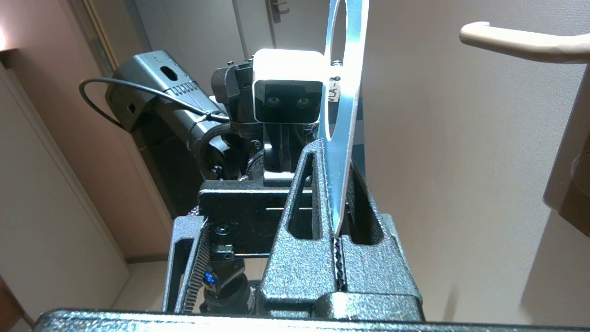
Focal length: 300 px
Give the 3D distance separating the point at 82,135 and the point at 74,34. About 427 mm.
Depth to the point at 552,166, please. About 277 mm.
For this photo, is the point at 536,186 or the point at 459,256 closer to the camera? The point at 536,186.
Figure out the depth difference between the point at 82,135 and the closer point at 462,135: About 887 mm.
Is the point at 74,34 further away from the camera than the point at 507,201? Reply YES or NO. YES.
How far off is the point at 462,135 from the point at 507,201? About 117 mm.
